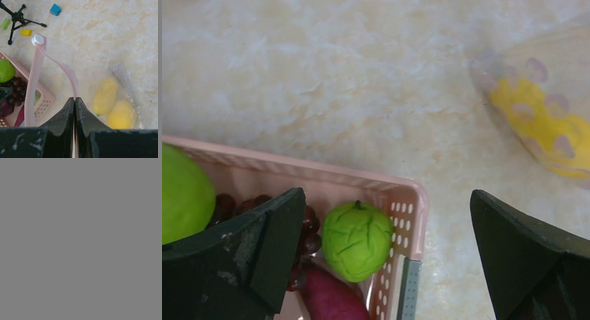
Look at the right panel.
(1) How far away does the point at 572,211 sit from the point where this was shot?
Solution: 14.5 in
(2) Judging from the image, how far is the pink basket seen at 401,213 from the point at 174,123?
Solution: 9.4 in
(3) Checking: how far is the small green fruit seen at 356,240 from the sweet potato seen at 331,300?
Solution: 2.5 in
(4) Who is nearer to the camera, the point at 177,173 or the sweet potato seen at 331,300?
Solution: The point at 177,173
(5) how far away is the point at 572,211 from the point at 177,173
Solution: 17.0 in
